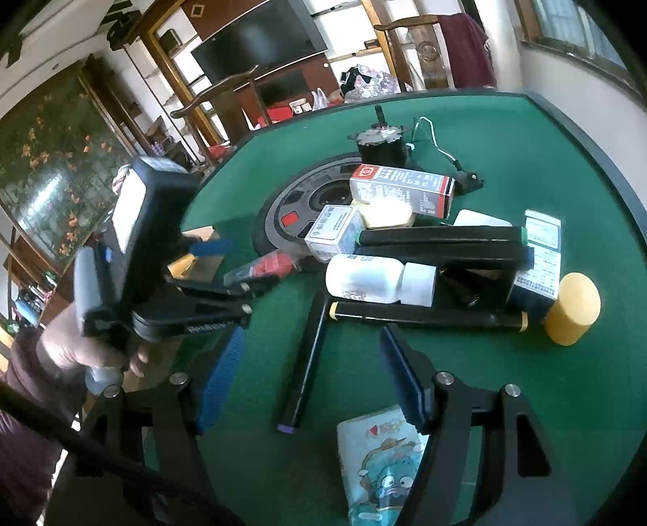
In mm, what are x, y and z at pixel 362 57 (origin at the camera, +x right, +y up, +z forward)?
(409, 1680, 1451)

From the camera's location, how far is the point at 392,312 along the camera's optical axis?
165mm

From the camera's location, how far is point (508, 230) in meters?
0.127

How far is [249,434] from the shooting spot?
0.156 m

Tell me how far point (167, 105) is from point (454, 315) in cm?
330.2

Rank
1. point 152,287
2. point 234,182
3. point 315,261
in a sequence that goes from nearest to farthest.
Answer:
point 152,287 → point 315,261 → point 234,182

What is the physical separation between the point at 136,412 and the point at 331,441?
0.124 m

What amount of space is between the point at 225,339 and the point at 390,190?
0.178 metres

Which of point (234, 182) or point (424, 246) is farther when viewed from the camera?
point (234, 182)

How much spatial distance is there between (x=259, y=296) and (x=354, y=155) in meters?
0.259

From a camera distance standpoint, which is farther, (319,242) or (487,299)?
(319,242)

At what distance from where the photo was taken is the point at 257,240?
1.002ft

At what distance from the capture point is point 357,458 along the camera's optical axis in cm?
10.6

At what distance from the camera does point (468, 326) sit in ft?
0.456

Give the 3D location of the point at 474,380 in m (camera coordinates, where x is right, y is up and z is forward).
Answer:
(0.103, -0.072, 0.121)

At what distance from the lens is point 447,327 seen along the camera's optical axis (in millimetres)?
148

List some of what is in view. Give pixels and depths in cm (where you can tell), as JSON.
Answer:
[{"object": "yellow cylinder", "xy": [572, 310]}, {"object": "white box", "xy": [334, 233], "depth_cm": 20.9}, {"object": "red-and-white box", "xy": [400, 190], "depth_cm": 19.7}, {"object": "black motor", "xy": [380, 142], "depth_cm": 24.0}, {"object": "white bottle", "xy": [376, 281], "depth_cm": 17.0}, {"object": "cartoon tissue pack", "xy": [382, 465], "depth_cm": 9.7}]

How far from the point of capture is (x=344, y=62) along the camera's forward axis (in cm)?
153.7
